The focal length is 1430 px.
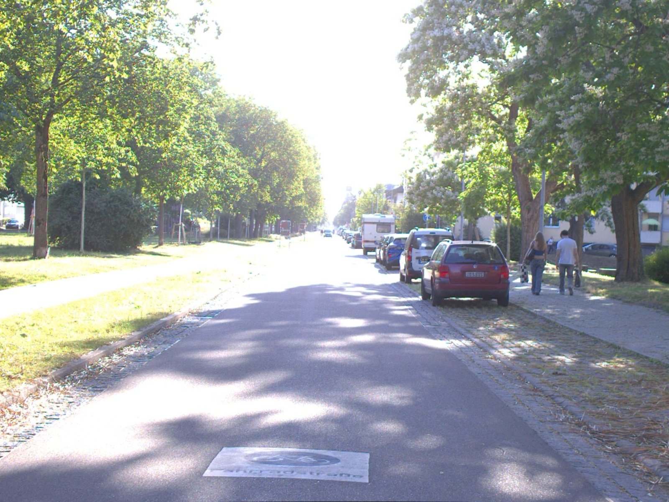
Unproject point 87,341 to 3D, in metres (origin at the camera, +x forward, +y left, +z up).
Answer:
(18.04, 3.11, -1.12)

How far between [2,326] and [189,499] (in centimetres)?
1113

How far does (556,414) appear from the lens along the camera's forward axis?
42.4 feet

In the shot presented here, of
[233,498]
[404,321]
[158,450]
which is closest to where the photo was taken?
[233,498]

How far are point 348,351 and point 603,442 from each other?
771cm

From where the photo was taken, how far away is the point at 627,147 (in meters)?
35.1

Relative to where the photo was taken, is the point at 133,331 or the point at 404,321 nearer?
the point at 133,331

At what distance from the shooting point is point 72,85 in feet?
134

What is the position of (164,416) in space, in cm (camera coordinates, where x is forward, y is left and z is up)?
(1157, 137, -132)

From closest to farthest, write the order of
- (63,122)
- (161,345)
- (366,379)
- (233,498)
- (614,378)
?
1. (233,498)
2. (366,379)
3. (614,378)
4. (161,345)
5. (63,122)

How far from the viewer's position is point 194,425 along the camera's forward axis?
1106 centimetres

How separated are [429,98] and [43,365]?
159 feet

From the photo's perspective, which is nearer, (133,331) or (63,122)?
(133,331)

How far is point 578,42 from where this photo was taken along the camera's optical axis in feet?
91.4

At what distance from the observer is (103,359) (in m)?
15.9

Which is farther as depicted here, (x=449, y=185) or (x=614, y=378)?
(x=449, y=185)

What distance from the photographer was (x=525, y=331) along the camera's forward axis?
973 inches

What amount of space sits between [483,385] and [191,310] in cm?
1175

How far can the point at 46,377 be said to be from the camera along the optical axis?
43.6 feet

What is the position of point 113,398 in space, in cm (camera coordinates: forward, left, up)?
(1280, 197, -130)

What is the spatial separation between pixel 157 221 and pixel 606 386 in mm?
44688

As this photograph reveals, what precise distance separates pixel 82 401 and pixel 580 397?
506cm

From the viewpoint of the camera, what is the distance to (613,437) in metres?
11.4
